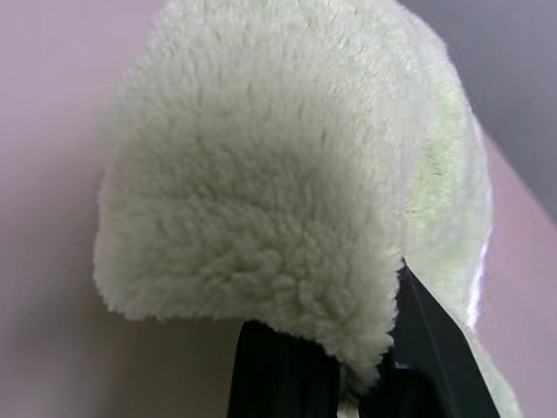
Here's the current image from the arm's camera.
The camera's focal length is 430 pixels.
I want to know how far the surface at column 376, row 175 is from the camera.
59 millimetres.
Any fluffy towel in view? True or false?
True.
